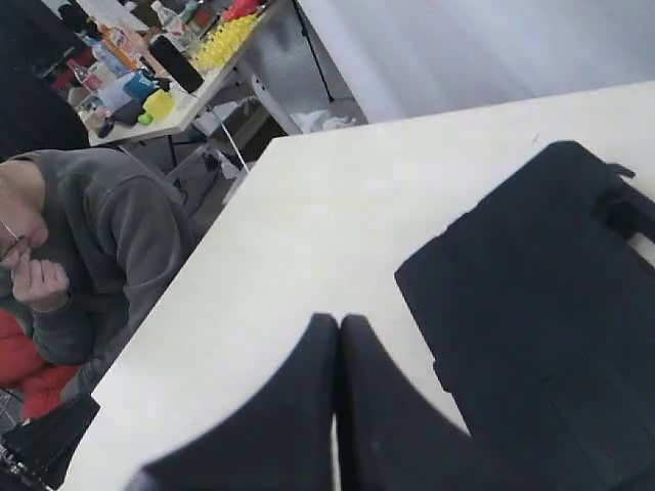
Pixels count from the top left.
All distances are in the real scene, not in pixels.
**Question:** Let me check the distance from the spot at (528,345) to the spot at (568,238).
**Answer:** Around 9.5 centimetres.

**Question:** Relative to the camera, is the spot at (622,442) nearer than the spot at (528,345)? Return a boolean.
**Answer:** True

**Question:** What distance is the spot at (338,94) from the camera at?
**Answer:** Around 249.2 centimetres.

